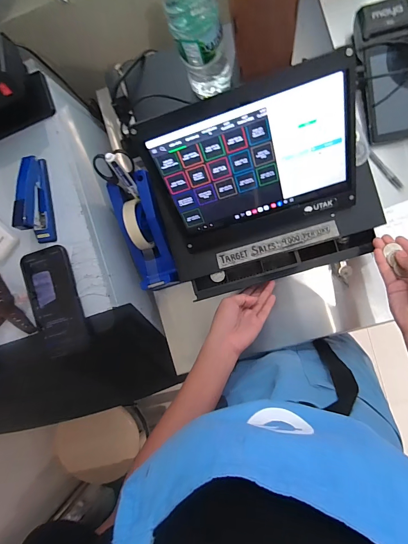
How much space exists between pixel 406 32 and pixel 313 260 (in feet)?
1.333

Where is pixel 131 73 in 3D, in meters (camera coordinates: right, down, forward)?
(-0.121, -0.336, 0.535)

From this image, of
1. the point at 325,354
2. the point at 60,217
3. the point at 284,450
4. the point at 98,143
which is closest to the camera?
the point at 284,450

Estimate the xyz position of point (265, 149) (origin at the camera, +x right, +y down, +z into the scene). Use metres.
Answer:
(0.079, -0.156, 0.394)

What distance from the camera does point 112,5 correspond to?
59.6 centimetres

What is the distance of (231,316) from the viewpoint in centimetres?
45.4

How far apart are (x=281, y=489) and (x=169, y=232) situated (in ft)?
1.274

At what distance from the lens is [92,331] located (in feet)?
1.745

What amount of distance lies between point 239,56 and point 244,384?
46.7 cm

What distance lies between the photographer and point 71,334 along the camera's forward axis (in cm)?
52.7

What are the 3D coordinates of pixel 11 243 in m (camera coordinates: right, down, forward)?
(-0.315, -0.046, 0.532)

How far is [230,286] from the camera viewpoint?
521 millimetres

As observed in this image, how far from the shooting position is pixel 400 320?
1.208ft

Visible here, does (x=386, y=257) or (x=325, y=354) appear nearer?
(x=386, y=257)

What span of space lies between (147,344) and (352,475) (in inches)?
20.76

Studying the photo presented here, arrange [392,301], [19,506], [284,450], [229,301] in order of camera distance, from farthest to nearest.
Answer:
[19,506], [229,301], [392,301], [284,450]

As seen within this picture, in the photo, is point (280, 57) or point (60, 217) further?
point (60, 217)

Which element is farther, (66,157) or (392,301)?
(66,157)

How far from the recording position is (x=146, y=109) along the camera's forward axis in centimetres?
54.8

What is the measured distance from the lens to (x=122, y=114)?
1.825 ft

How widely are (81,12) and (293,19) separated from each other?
1.372 ft

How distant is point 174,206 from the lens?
0.451m

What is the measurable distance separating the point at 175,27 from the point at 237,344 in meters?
0.403
